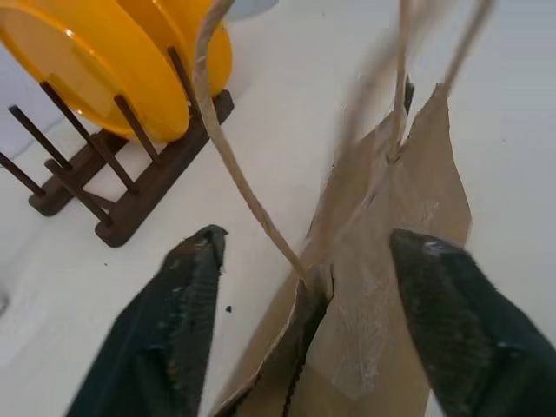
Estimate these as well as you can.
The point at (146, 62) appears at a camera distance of 0.258 m.
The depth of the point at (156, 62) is 0.261 m.
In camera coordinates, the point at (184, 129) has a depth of 0.327 m.
